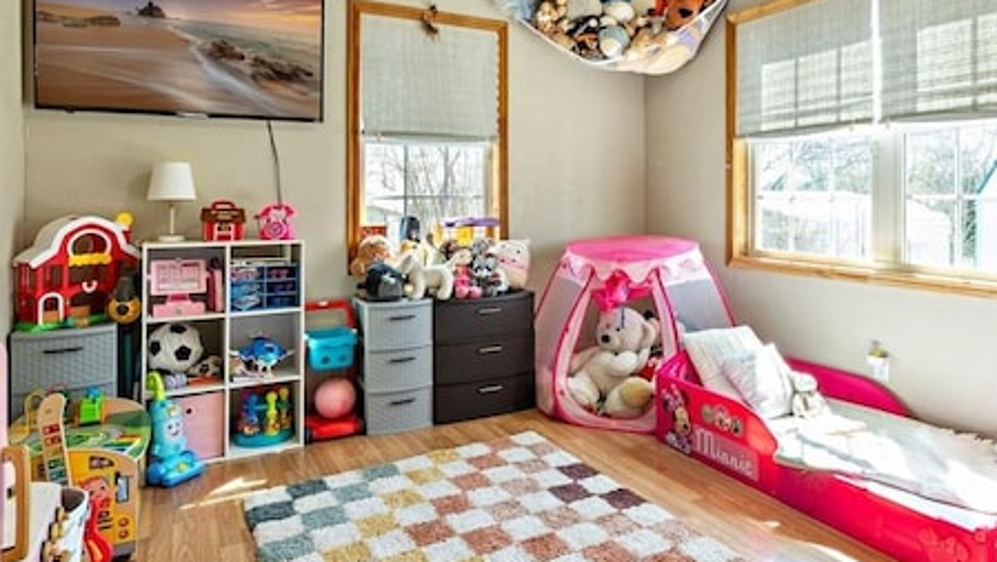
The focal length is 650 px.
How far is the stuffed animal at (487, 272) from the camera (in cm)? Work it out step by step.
Endpoints: (474, 245), (498, 294)
True size ≈ 31.8 cm
Size in pixels = √((498 − 474)² + (294 − 245)²) = 55 px
Distance from the camera = focal length × true size / size in pixels = 650 × 31.8 / 55 = 375.8 cm
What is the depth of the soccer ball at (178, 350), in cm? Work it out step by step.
Endpoints: (146, 350), (204, 350)
True size ≈ 26.8 cm
Size in pixels = 204 − 146 = 58 px
Distance from the camera = focal length × true size / size in pixels = 650 × 26.8 / 58 = 300.3 cm
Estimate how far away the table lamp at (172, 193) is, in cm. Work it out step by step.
Endpoints: (171, 161), (171, 242)
True size ≈ 37.4 cm
Size in pixels = 242 − 161 = 81 px
Distance from the camera = focal length × true size / size in pixels = 650 × 37.4 / 81 = 300.1 cm
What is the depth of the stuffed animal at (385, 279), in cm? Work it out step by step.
Endpoints: (358, 284), (405, 284)
True size ≈ 24.4 cm
Size in pixels = 405 − 358 = 47 px
Distance from the camera = focal length × true size / size in pixels = 650 × 24.4 / 47 = 337.4 cm
